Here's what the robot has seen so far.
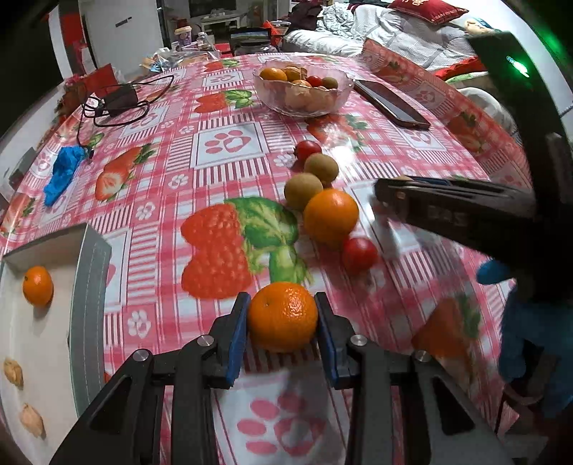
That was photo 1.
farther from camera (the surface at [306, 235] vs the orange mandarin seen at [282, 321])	The surface at [306, 235].
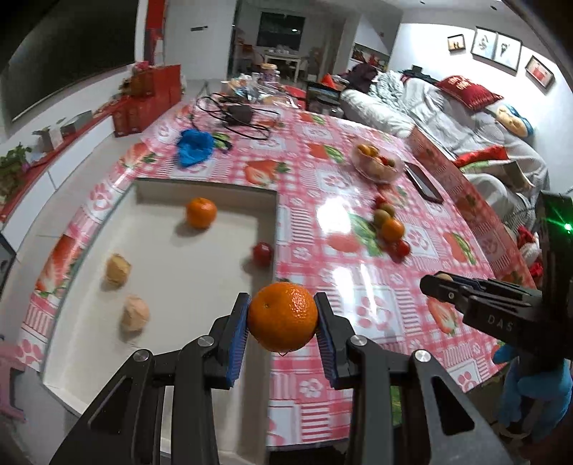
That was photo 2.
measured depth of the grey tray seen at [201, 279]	20.8 cm.
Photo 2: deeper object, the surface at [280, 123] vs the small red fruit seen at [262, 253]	The surface at [280, 123].
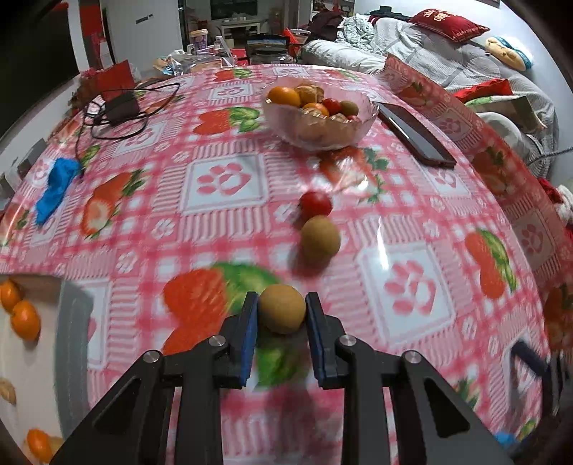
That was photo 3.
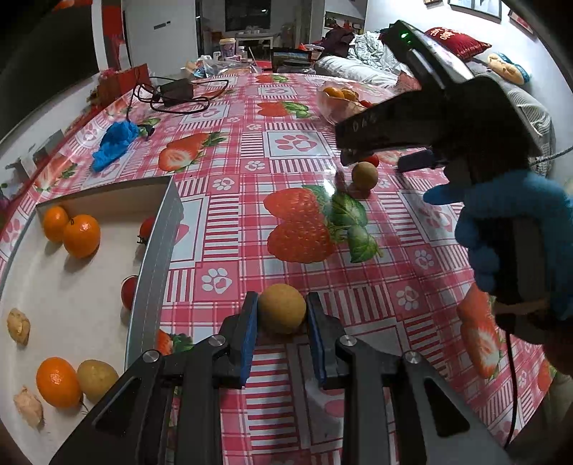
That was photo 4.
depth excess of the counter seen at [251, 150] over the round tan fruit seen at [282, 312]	12.2 cm.
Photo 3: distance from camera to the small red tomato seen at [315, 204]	14.6 cm.
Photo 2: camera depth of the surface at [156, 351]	15.3 cm.
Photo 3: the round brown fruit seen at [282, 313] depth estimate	9.9 cm.
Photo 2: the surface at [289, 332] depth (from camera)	8.7 cm.
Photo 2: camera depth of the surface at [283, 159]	39.0 cm.
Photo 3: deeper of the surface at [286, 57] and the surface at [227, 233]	The surface at [286, 57].
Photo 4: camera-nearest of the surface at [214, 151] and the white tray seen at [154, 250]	The white tray seen at [154, 250].
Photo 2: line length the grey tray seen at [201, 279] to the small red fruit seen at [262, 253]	6.8 cm.
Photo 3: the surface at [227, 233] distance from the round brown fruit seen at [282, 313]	7.6 cm.
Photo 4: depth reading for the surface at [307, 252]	14.8 cm.
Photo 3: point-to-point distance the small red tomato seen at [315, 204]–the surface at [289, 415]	13.3 cm.
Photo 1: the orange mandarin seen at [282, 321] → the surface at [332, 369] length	3.1 cm.
